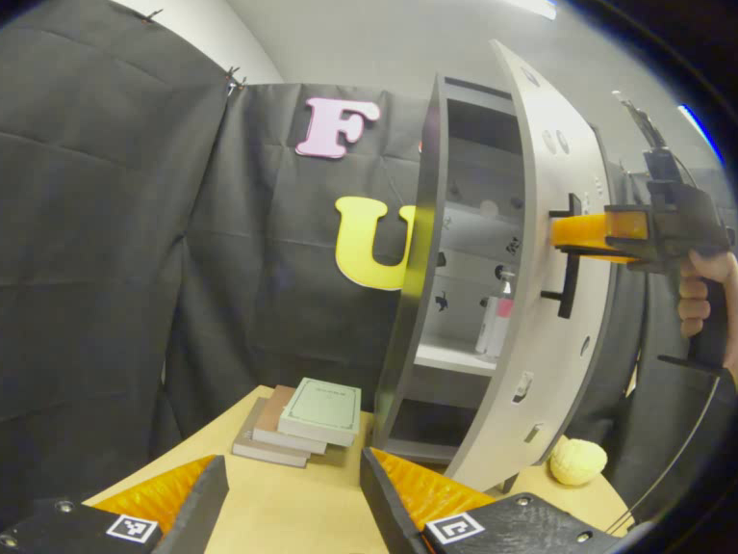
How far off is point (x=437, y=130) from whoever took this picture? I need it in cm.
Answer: 57.4 centimeters
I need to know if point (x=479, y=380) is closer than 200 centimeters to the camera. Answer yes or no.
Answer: Yes
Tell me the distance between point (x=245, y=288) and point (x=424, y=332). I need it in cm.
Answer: 61.5 centimeters
